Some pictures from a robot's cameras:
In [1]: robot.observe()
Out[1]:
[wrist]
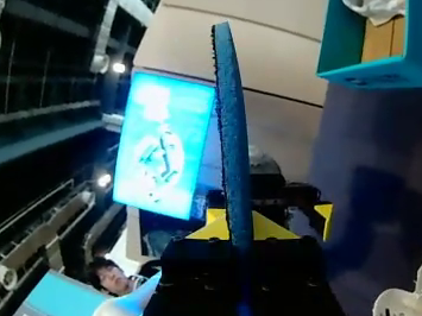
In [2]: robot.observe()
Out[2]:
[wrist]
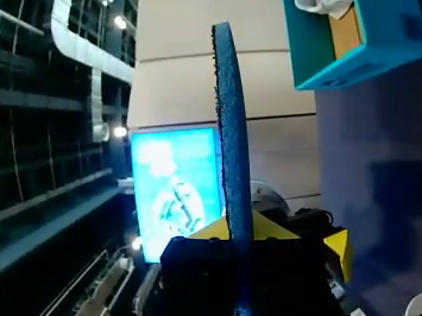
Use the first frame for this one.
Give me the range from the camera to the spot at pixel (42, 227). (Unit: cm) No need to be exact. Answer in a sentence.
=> Its depth is about 401 cm.
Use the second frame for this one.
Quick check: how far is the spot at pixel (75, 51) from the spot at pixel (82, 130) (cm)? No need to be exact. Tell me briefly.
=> Looks like 184 cm.
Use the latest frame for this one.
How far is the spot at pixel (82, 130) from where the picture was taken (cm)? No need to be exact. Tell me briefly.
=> Estimated at 522 cm.
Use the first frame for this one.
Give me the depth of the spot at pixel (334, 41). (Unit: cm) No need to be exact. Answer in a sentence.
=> It's 58 cm away.
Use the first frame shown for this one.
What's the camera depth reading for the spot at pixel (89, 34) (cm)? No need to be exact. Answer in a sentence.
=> The spot at pixel (89, 34) sits about 450 cm away.
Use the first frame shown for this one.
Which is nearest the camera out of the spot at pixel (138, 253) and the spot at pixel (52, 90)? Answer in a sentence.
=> That would be the spot at pixel (138, 253).
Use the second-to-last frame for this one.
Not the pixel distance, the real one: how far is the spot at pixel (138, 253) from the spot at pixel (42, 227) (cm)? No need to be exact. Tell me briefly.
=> approx 284 cm
